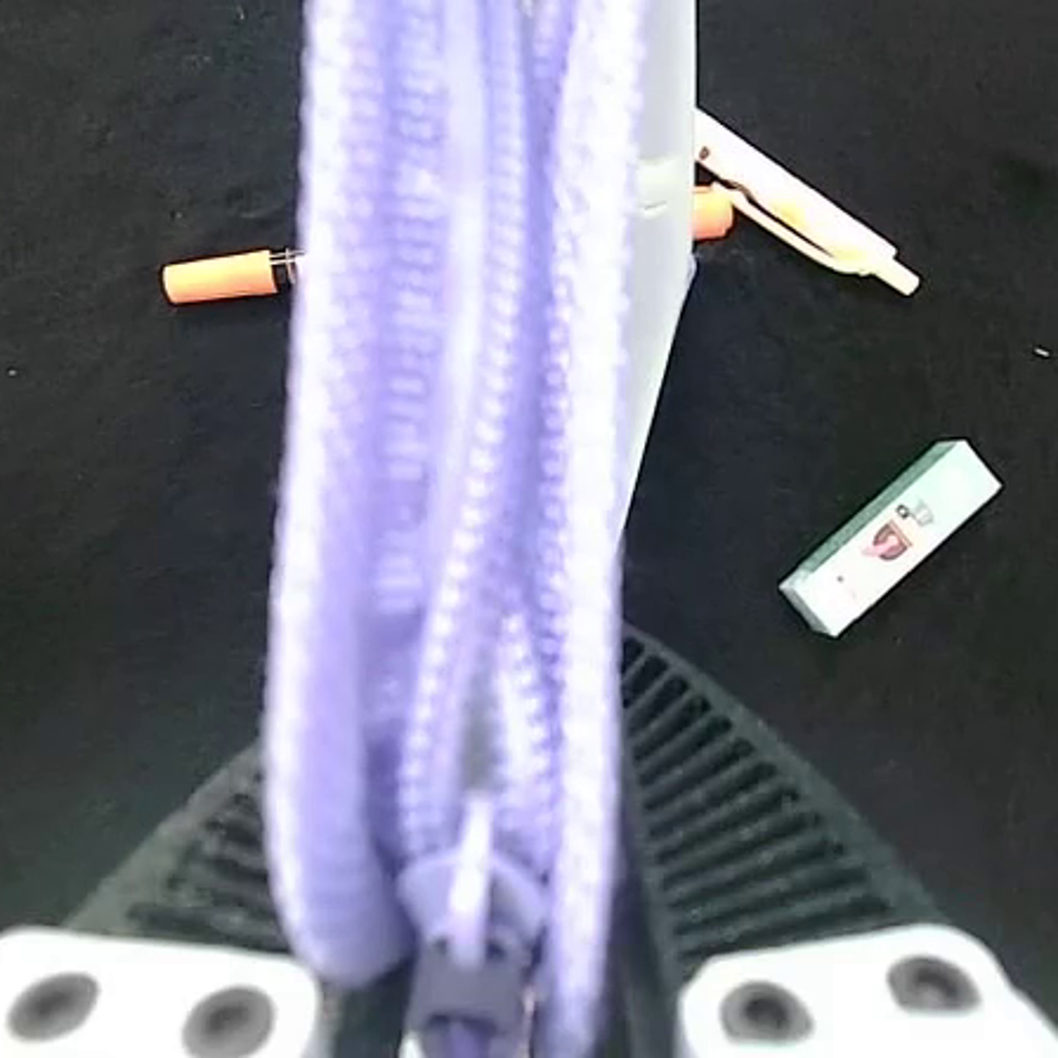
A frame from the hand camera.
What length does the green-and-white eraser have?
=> 0.062 m
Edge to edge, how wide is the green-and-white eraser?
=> 0.019 m
